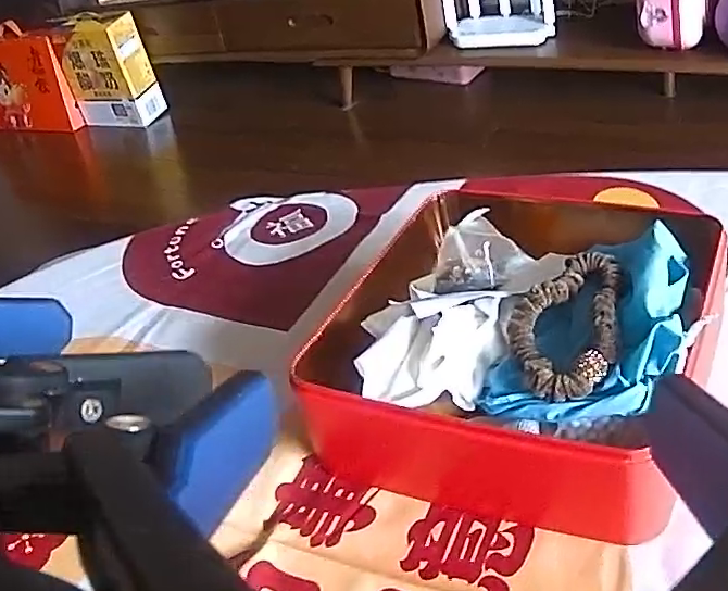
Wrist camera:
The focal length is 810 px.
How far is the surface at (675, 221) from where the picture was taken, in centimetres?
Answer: Around 41.7 centimetres.
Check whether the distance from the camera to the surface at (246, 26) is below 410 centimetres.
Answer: Yep.
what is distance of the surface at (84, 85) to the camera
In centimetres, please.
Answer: Around 217.0 centimetres.
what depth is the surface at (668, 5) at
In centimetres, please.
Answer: Around 146.4 centimetres.
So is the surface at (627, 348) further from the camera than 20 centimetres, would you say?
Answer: Yep.
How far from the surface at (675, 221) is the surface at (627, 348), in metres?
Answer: Around 0.121 metres.
